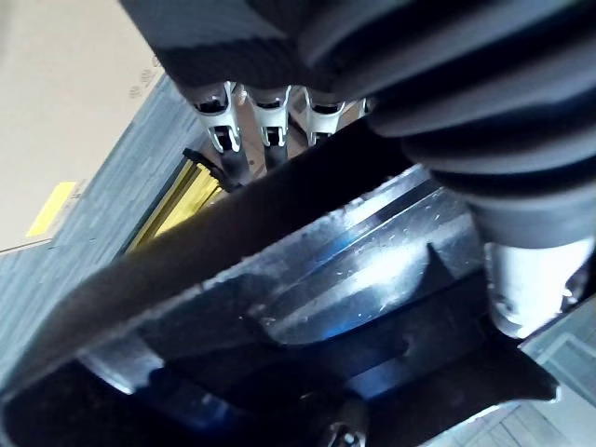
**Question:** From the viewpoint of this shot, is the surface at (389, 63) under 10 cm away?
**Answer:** Yes

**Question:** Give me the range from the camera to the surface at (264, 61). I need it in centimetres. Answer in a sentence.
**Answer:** The picture puts the surface at (264, 61) at a depth of 6.6 cm.

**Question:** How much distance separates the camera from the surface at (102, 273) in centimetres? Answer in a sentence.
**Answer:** The distance from the camera to the surface at (102, 273) comes out to 13.3 cm.

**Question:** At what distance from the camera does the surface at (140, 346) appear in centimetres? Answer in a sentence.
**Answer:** From where the picture was taken, the surface at (140, 346) is about 15.0 cm away.

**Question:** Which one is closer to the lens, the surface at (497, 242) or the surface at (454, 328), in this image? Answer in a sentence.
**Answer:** Comparing the surface at (497, 242) and the surface at (454, 328), the smaller distance from the camera belongs to the surface at (497, 242).

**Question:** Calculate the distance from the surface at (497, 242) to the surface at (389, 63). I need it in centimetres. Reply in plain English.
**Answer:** Straight-line distance, the surface at (497, 242) to the surface at (389, 63): 6.6 cm.

